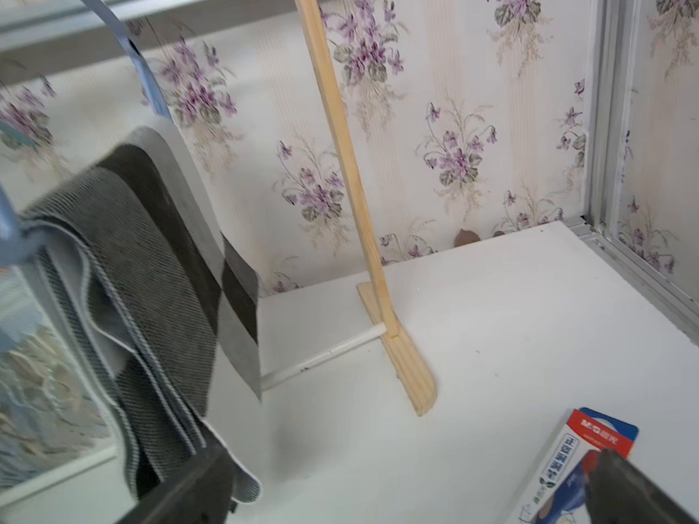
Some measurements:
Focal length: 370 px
Work out how much the end effector should move sideways and vertically to point at the printed packet near column 576, row 472. Use a full sentence.
For the TCP to aim directly at the printed packet near column 576, row 472, the required in-plane correction is 5.2 inches right and 7.0 inches down.

how far do I still have to push forward to be even with the checked scarf near column 153, row 269
Use a full sentence.
The forward offset of the checked scarf near column 153, row 269 from the gripper's fingertips along the gripper's axis is 5.2 inches.

How should I move, left or right, to get my gripper in line with the checked scarf near column 153, row 269? Use a full sentence.
Relative to the end effector, the checked scarf near column 153, row 269 falls on the left.

How far in the gripper's pointing direction does the printed packet near column 576, row 472 lie beyond the fingertips? Use a full sentence.
Along where the gripper points, the separation between its tips and the printed packet near column 576, row 472 is 4.9 inches.

